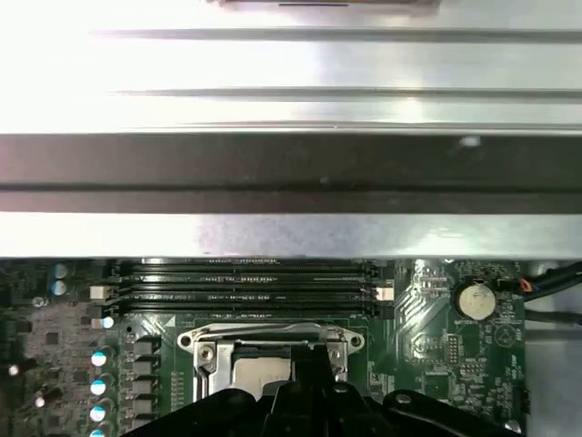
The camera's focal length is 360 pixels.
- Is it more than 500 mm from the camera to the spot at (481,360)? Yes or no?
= no
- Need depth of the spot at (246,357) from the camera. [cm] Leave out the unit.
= 19.3
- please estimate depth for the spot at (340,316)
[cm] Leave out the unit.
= 19.9
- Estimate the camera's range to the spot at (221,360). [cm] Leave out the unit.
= 19.2
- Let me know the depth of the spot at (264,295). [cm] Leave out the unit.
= 19.8
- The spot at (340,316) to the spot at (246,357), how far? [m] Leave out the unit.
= 0.055
